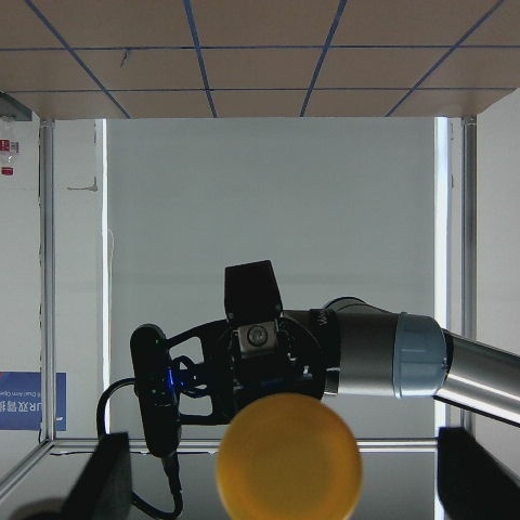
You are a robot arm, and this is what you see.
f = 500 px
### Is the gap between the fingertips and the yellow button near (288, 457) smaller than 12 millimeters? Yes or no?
No

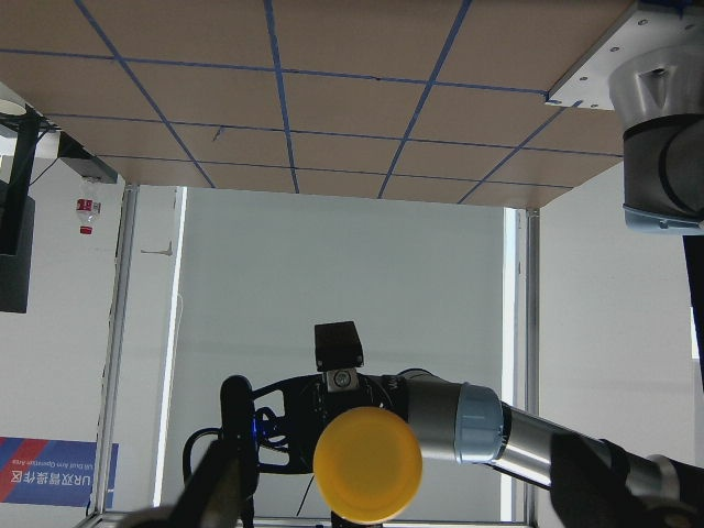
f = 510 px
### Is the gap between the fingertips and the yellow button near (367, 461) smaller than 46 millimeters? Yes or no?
Yes

